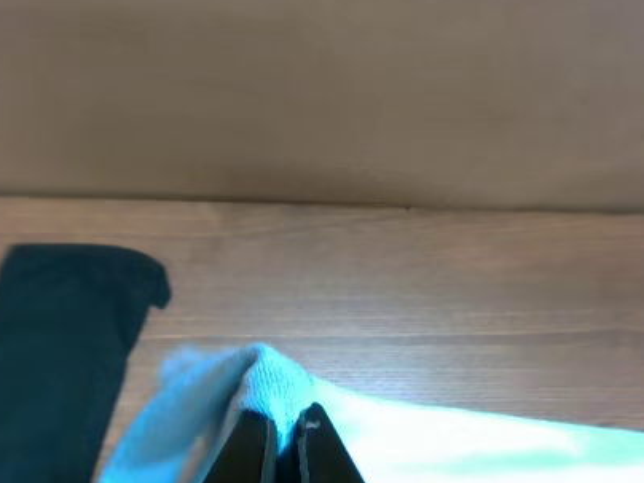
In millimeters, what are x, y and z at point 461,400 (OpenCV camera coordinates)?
(145, 166, 551)

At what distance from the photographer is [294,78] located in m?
0.406

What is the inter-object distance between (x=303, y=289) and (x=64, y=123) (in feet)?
0.966

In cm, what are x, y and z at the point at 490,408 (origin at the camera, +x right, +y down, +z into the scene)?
(17.4, 17.4, 55.1)

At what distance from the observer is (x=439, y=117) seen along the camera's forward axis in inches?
18.32

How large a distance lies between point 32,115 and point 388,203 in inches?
15.38

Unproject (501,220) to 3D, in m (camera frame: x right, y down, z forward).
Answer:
(0.224, -0.026, 0.665)

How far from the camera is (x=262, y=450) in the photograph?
0.236 ft

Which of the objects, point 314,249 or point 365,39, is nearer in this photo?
point 365,39

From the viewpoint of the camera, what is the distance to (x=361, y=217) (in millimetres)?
635

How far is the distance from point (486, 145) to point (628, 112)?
121mm

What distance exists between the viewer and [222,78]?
1.317 feet

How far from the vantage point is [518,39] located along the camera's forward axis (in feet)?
1.240

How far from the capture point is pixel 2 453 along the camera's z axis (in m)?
0.440

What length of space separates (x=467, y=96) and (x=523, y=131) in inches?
3.52

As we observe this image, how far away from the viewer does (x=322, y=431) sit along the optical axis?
7.8cm

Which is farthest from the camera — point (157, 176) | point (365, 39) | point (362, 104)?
point (157, 176)

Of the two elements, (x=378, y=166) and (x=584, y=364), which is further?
(x=584, y=364)

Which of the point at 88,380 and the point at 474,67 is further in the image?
the point at 88,380

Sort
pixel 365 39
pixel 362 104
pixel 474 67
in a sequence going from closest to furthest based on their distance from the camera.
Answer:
pixel 365 39, pixel 474 67, pixel 362 104

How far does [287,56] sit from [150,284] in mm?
288

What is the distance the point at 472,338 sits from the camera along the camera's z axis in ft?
1.918

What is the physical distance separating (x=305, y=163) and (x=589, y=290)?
1.239 ft
